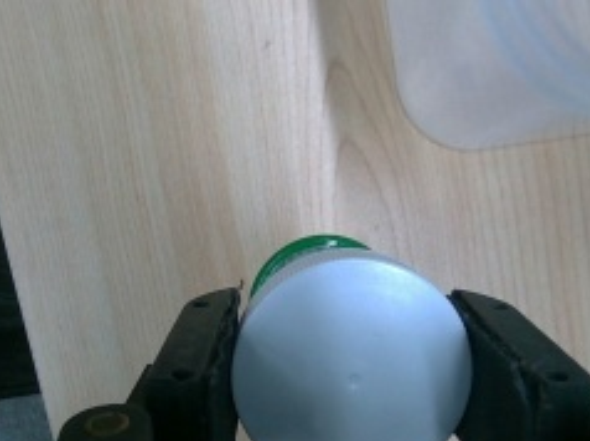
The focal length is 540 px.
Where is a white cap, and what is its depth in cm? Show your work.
Location: (353, 358)
Opposite edges: (234, 367), (469, 367)
Apparent size = 469 − 234 = 235 px
Physical size ≈ 3.8 cm
Distance from the camera = focal length × physical size / apparent size = 540 × 3.8 / 235 = 8.7 cm
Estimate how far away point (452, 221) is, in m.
0.209
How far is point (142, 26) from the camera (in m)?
0.195
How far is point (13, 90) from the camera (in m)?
0.196
